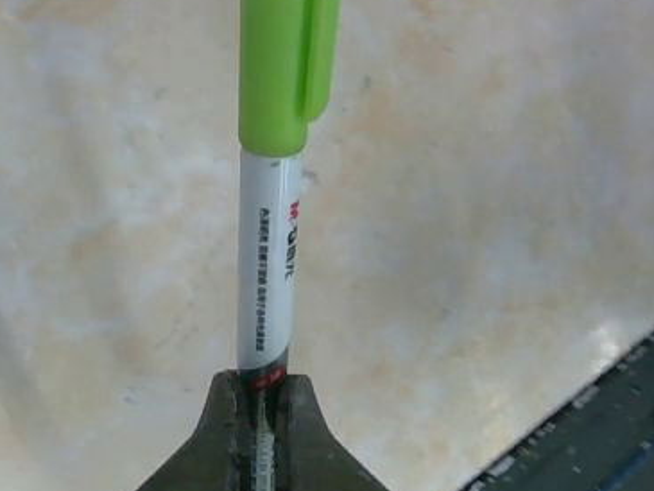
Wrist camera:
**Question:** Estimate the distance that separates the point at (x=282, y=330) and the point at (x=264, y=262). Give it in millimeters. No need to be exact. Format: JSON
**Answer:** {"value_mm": 16}

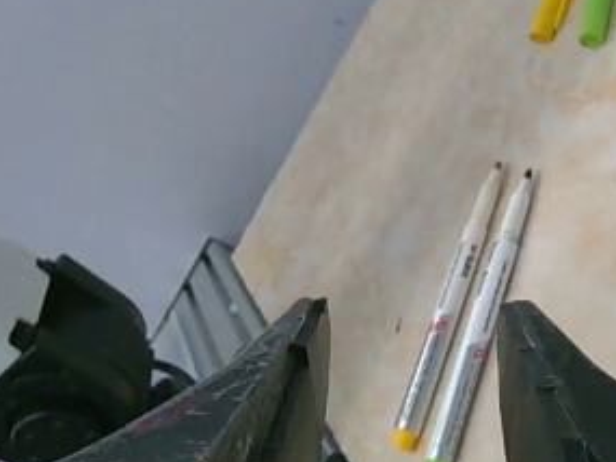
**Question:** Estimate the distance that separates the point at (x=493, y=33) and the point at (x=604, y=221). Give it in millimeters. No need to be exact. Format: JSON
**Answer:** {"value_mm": 177}

